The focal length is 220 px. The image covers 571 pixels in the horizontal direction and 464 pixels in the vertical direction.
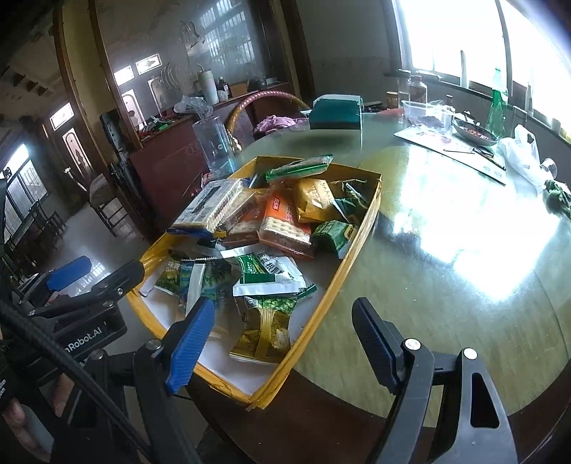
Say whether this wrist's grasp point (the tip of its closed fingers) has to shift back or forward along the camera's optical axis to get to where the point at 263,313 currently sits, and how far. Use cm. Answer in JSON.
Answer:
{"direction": "forward", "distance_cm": 4.5}

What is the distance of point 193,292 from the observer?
21.7 centimetres

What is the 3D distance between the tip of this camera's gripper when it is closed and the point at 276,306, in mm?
59

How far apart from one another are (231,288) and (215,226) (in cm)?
7.5

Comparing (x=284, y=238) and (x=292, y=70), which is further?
(x=292, y=70)

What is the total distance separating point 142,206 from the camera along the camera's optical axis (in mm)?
1146

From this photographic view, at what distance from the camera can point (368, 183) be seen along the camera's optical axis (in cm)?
28.9

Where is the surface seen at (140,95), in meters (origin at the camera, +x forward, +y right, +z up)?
(0.910, -0.878, 0.901)

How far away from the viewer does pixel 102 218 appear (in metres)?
1.789

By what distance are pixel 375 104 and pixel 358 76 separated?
105.5 cm

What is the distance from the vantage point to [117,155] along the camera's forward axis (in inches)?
36.63

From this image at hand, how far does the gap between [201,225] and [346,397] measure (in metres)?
0.235

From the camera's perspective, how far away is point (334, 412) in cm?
15.8

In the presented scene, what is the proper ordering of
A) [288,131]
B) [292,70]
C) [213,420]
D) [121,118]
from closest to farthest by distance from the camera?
[213,420], [288,131], [121,118], [292,70]

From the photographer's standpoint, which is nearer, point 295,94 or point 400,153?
point 400,153

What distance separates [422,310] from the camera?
0.210 meters

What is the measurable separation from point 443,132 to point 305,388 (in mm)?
730

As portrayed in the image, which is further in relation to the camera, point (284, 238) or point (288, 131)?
point (288, 131)

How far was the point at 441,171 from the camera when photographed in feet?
1.136

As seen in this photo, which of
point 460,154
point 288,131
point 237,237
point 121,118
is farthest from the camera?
point 121,118

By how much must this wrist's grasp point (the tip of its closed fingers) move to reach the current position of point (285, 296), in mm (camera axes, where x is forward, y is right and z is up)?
(71, 1, -15)

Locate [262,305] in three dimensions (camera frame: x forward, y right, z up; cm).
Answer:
(18.1, -1.8, -5.5)

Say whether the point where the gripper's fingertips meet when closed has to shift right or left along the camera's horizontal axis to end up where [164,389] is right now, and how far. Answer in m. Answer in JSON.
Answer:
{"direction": "left", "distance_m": 0.040}

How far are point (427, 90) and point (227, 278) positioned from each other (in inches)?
69.21

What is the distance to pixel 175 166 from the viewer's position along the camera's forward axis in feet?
3.751

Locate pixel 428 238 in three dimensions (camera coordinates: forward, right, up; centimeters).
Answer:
(27.3, 21.5, 0.4)

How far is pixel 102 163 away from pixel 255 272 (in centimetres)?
126.4
